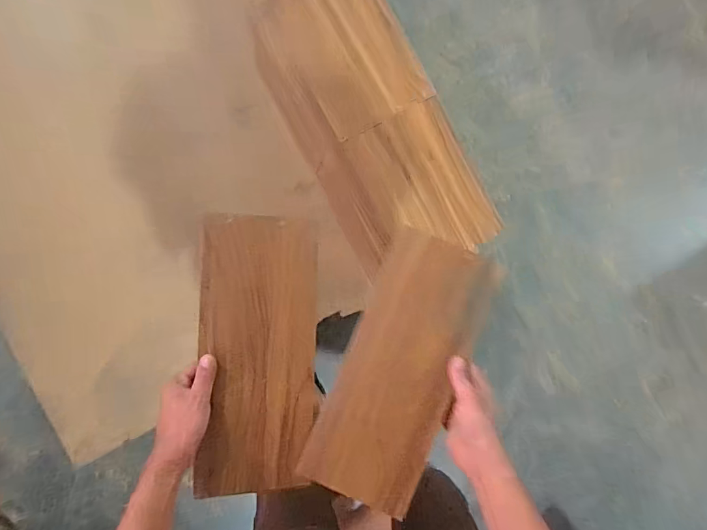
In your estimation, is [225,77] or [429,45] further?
[429,45]

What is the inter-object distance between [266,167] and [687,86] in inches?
60.86

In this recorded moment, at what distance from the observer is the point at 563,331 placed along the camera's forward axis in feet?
4.46

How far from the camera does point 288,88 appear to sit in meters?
0.92

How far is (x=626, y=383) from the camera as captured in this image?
139.6cm

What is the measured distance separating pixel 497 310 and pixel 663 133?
938 millimetres

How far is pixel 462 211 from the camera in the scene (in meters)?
0.91

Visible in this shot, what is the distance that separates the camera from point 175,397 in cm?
46.9

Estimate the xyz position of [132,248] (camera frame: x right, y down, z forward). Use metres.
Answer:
(-0.605, -0.045, 1.094)

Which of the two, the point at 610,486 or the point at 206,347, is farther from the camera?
the point at 610,486

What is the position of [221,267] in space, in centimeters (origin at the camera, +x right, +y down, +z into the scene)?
(-16.2, 0.4, 48.8)

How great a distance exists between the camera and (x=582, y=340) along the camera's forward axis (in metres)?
1.38

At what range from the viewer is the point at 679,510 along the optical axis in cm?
130.8

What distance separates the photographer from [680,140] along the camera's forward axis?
1.46 meters

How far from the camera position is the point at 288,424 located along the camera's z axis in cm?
51.0

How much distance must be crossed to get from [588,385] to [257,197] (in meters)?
1.27

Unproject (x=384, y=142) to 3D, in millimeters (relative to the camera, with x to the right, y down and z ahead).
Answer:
(67, -265, 875)

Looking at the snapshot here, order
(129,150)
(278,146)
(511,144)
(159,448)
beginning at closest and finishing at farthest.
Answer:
1. (159,448)
2. (129,150)
3. (278,146)
4. (511,144)

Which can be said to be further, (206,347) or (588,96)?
(588,96)

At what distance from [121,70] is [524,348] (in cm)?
143.5

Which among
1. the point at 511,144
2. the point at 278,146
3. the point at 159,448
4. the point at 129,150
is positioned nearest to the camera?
the point at 159,448

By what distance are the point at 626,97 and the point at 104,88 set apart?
5.765ft

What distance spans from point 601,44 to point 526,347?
108.1cm
